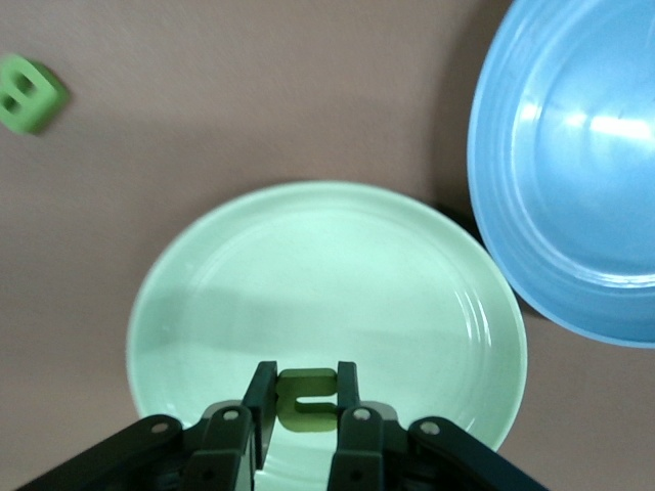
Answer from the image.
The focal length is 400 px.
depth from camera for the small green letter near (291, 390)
15 cm

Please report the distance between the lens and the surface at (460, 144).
19 cm

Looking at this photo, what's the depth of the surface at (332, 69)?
18 cm

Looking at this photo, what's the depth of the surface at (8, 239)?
21 cm

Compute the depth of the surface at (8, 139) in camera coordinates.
20 cm

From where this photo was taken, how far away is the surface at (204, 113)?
19 cm

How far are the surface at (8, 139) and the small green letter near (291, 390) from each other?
19 cm

